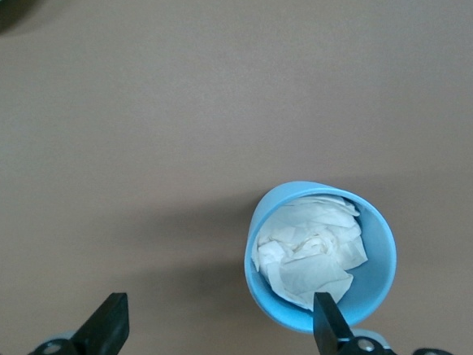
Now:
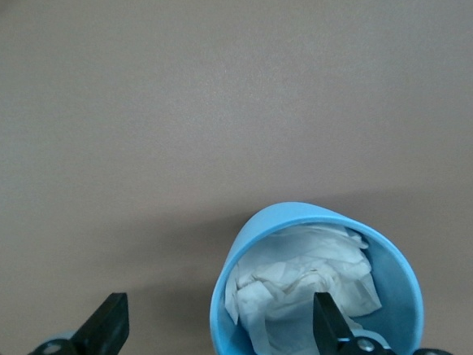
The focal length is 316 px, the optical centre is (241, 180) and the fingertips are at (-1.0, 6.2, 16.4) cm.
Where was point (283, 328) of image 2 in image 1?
[292, 277]
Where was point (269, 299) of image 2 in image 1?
[282, 255]
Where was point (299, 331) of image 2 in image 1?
[304, 280]
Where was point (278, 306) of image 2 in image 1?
[288, 261]
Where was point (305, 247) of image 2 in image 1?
[311, 215]
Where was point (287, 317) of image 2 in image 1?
[295, 270]
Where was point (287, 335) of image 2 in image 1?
[295, 282]
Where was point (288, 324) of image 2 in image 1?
[296, 274]
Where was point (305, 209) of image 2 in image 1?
[312, 185]
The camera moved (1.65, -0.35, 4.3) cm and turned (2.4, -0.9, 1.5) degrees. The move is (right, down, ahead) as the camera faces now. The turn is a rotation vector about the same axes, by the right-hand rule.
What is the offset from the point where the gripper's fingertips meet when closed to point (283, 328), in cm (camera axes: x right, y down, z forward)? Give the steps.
Match in image 1: (292, 277)
Lens distortion: small
Corrected for the turn = (292, 277) rotated by (-2.4, 0.9, -1.5) degrees = (301, 291)
Disparity in y = 291 - 328 = -37 px
Pixels from centre = 291 - 180 = 111 px
Depth = (focal length × move down - pixels from centre × move ahead) / disparity = (316 × (-0.35) - 111 × 4.3) / (-37) = (-110.6 - 477.3) / (-37) = -587.9 / (-37) = 15.9 cm
Right of the camera = (x - centre x) × depth / focal length = (283 - 241) × 15.9 / 316 = 2.1 cm
Down from the camera = (y - centre y) × depth / focal length = (328 - 180) × 15.9 / 316 = 7.4 cm
From the fingertips = (right, down, depth) - fingertips = (2.1, 7.4, 15.9) - (-1.0, 6.2, 16.4) = (3.1, 1.2, -0.5) cm
Between the fingers? maybe
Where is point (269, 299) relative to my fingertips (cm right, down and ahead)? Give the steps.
Match in image 1: (282, 255)
Lens distortion: small
Corrected for the turn = (282, 255) rotated by (-2.4, 0.9, -1.5) degrees = (290, 268)
Disparity in y = 268 - 299 = -31 px
Pixels from centre = 268 - 180 = 88 px
Depth = (focal length × move down - pixels from centre × move ahead) / disparity = (316 × (-0.35) - 88 × 4.3) / (-31) = (-110.6 - 378.4) / (-31) = -489 / (-31) = 15.8 cm
Right of the camera = (x - centre x) × depth / focal length = (269 - 241) × 15.8 / 316 = 1.4 cm
Down from the camera = (y - centre y) × depth / focal length = (299 - 180) × 15.8 / 316 = 6.0 cm
From the fingertips = (right, down, depth) - fingertips = (1.4, 6.0, 15.8) - (-1.0, 6.2, 16.4) = (2.4, -0.2, -0.6) cm
Between the fingers? maybe
